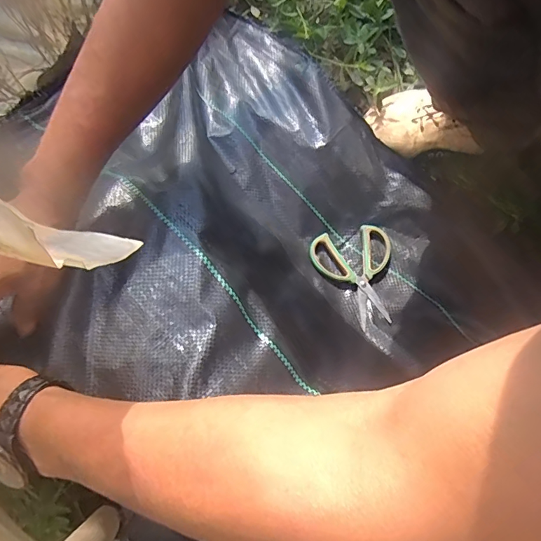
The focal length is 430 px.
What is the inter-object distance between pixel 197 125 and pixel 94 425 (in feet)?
1.132

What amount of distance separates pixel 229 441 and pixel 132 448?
2.58 inches

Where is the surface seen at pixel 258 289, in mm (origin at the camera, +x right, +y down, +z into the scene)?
(-12, 19, 436)

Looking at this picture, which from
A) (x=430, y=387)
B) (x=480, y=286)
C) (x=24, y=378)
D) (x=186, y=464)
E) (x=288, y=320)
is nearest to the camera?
(x=430, y=387)

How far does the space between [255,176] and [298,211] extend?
6.8 cm

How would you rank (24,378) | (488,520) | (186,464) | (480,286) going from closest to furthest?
(488,520) → (186,464) → (24,378) → (480,286)

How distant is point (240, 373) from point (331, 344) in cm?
11.3

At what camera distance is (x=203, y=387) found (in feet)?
1.221

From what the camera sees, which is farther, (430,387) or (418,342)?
(418,342)

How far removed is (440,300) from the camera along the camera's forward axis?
0.508 metres

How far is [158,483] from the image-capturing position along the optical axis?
223 mm

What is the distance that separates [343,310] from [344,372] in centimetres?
7.7

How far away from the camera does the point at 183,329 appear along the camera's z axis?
39.0cm

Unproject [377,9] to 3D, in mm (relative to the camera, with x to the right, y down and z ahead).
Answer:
(152, -371, 600)

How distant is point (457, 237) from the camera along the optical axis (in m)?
0.523

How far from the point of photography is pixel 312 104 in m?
0.535

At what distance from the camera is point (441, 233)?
0.526 m

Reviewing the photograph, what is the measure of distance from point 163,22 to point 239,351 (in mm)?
283

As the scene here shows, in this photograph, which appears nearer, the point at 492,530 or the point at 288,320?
the point at 492,530

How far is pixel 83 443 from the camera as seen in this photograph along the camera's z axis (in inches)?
10.14

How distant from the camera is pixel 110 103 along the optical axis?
1.144 ft

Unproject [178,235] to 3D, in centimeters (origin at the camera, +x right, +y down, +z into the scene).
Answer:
(-8.9, -3.4, 41.8)

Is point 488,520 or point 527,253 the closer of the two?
point 488,520
